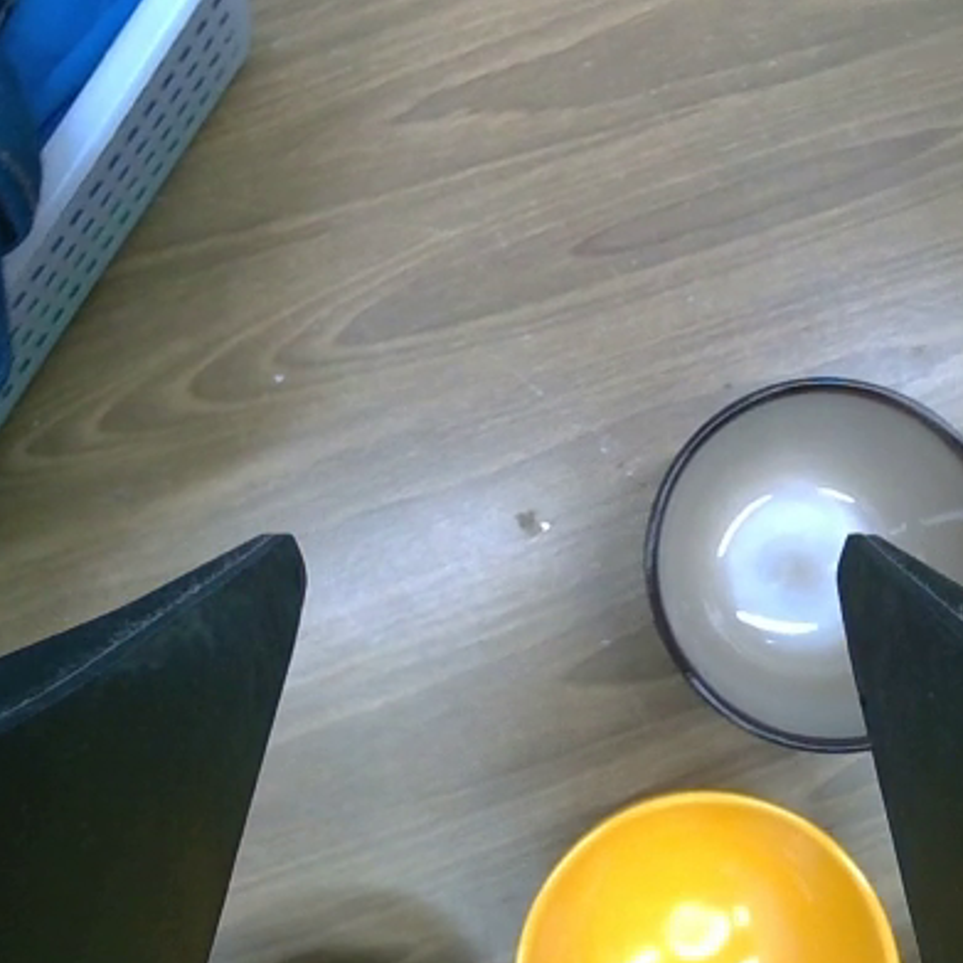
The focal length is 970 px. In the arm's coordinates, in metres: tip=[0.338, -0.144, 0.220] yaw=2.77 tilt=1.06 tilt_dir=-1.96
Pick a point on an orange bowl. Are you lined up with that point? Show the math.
Orange bowl: at (703, 902)
Going straight down, the gripper lands at: (578, 592)
Error right in the picture: about 0.042 m
Error up in the picture: about -0.102 m
Picture right, in the arm's axes = (cos(yaw), sin(yaw)) = (cos(2.77), sin(2.77)) = (-0.932, 0.363)
Picture up, in the arm's axes = (-sin(yaw), cos(yaw)) = (-0.363, -0.932)
Move = error right * picture right + error up * picture up = 0.042 * (-0.932, 0.363) + (-0.102) * (-0.363, -0.932) = (-0.002, 0.110) m
New position = tip + move = (0.338, -0.144) + (-0.002, 0.110) = (0.336, -0.034) m
Length of the move = sqrt((-0.002)^2 + 0.110^2) = 0.110 m
Lined up (within 0.02 m)? 0.110 >= 0.02, so no
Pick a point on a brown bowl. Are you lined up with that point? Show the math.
Brown bowl: at (811, 461)
Going straight down, the gripper lands at: (578, 592)
Error right in the picture: about 0.083 m
Error up in the picture: about 0.045 m
Picture right, in the arm's axes = (cos(yaw), sin(yaw)) = (cos(2.77), sin(2.77)) = (-0.932, 0.363)
Picture up, in the arm's axes = (-sin(yaw), cos(yaw)) = (-0.363, -0.932)
Move = error right * picture right + error up * picture up = 0.083 * (-0.932, 0.363) + 0.045 * (-0.363, -0.932) = (-0.094, -0.012) m
New position = tip + move = (0.338, -0.144) + (-0.094, -0.012) = (0.244, -0.156) m
Length of the move = sqrt((-0.094)^2 + (-0.012)^2) = 0.095 m
Lined up (within 0.02 m)? 0.095 >= 0.02, so no
